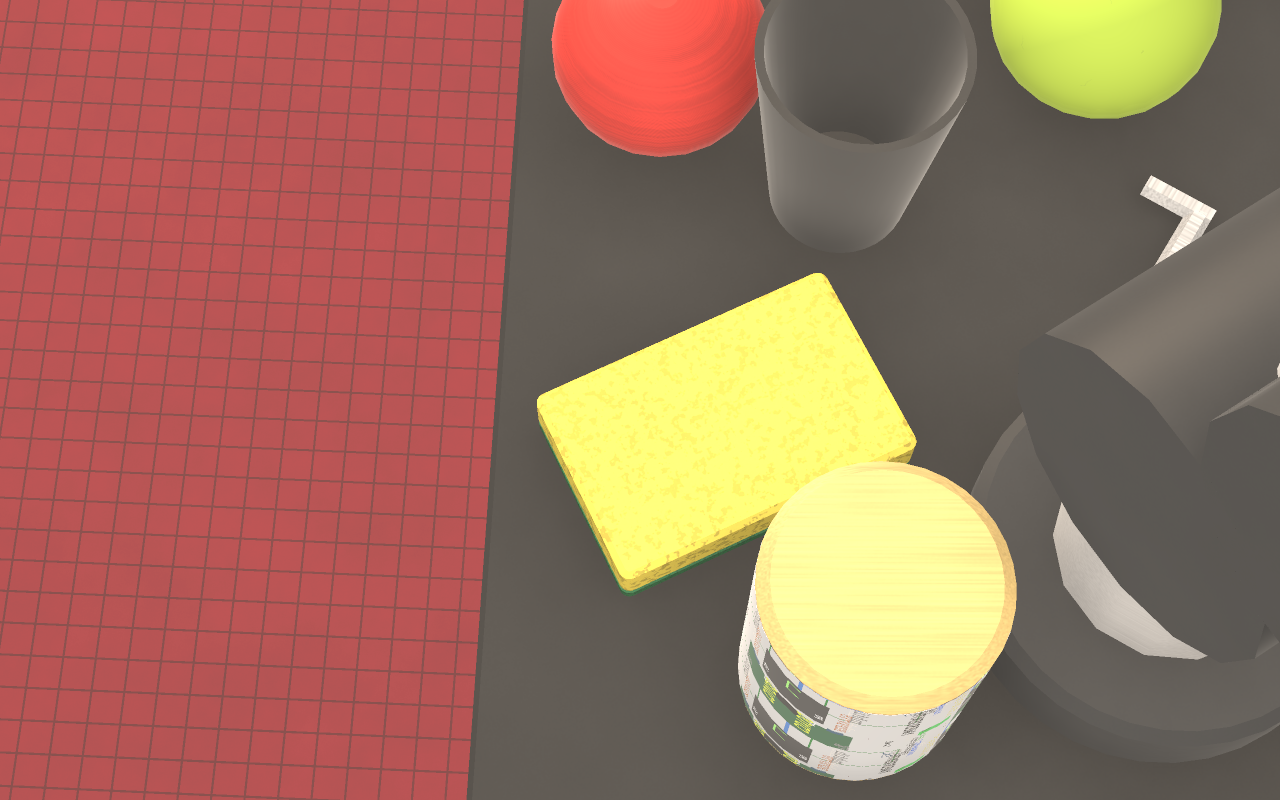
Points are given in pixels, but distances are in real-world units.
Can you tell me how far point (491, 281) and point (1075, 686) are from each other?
824 millimetres

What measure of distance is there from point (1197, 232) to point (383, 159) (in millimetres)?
816

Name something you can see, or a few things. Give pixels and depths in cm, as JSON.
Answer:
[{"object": "sponge", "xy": [719, 430], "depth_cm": 70.3}, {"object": "can", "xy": [872, 618], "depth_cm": 59.3}]

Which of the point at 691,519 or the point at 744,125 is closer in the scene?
the point at 691,519

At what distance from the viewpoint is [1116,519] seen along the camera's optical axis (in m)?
0.559

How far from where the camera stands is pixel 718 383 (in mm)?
709

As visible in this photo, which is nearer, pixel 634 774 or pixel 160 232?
pixel 634 774

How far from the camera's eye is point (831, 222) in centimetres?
72.3

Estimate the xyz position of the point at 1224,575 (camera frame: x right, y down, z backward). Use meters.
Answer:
(0.142, 0.043, -0.516)

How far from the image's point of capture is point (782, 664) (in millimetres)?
596

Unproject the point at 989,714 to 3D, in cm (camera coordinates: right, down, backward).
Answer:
(11.4, 10.3, -69.5)

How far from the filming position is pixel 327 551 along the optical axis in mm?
1368

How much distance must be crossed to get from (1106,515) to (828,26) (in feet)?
0.721

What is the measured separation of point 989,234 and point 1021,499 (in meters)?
0.115

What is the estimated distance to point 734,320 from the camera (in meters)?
0.717

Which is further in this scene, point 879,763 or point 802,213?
point 802,213

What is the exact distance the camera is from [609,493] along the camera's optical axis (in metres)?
0.696

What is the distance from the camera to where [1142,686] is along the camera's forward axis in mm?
663
